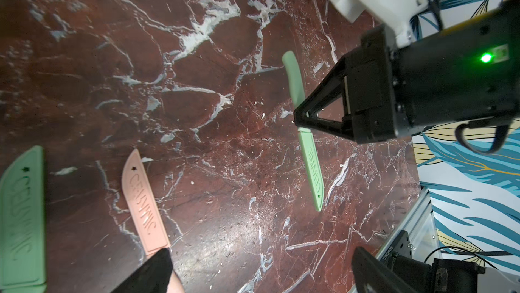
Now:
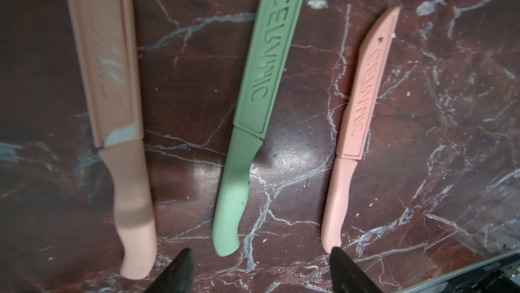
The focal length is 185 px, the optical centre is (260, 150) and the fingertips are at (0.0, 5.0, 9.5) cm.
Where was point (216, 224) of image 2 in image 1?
out of view
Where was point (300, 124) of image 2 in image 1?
[92, 248]
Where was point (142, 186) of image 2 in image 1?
out of view
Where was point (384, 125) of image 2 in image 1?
[185, 210]
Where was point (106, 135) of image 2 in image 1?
out of view
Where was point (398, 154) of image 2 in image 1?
[216, 221]
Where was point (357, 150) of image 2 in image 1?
[163, 241]
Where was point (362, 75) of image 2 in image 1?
[130, 194]
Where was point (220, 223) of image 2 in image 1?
out of view
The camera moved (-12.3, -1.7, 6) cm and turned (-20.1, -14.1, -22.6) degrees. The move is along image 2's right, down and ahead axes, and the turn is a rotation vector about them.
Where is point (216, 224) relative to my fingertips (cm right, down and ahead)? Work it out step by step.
Match in image 1: out of view, so can't triangulate
Depth ≈ 12.0 cm
Right of the camera ≈ -2.8 cm
Down from the camera ≈ 4.5 cm
Offset = (right, down, depth) − fingertips = (-2.8, 4.5, 12.0) − (0.0, 5.0, 9.5) = (-2.8, -0.5, 2.5) cm
Between the fingers? no
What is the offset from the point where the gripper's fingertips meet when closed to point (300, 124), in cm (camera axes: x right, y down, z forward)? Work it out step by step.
Match in image 1: (92, 248)
Lens distortion: small
With the camera's turn undone = (92, 248) rotated by (20.1, 14.1, 22.6) degrees = (159, 120)
Shift in x = 159 − 300 = -141 px
Pixels from centre = 159 − 260 = -101 px
Depth = (focal length × move right − pixels from centre × move ahead) ÷ shift = (185 × (-12.3) − (-101) × 6) ÷ (-141) = (-2275.5 − (-606)) ÷ (-141) = -1669.5 ÷ (-141) = 11.8 cm
Right of the camera = (x − centre x) × depth ÷ focal length = (300 − 260) × 11.8 ÷ 185 = 2.6 cm
Down from the camera = (y − centre y) × depth ÷ focal length = (124 − 150) × 11.8 ÷ 185 = -1.7 cm
Offset = (right, down, depth) − fingertips = (2.6, -1.7, 11.8) − (0.0, 5.0, 9.5) = (2.6, -6.7, 2.3) cm
Between the fingers? no
